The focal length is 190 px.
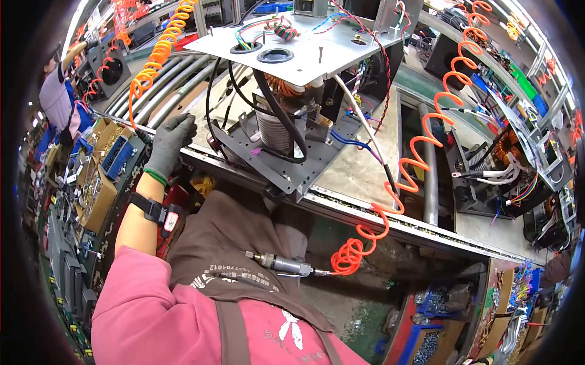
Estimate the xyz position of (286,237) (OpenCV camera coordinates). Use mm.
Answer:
(-46, 157, 515)

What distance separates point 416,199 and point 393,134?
2.090 ft

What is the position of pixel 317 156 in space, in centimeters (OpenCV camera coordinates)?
(3.6, -6.4, 46.4)

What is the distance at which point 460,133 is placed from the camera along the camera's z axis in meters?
0.600

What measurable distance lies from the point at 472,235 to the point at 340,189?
46.8cm

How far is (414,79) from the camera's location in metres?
0.741

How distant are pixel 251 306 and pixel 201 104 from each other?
0.646 metres

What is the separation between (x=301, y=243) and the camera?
52.0cm

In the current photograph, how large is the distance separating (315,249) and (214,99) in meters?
1.013

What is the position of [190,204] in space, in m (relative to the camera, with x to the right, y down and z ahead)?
(-0.544, 0.106, 0.786)

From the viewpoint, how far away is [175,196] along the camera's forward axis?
0.673 m

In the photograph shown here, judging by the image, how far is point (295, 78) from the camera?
0.151m

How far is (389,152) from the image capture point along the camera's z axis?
19.70 inches

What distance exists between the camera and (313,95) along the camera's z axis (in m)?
0.302

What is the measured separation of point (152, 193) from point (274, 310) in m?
0.265

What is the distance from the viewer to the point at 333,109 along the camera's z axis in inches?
14.00

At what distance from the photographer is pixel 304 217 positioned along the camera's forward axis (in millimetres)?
571
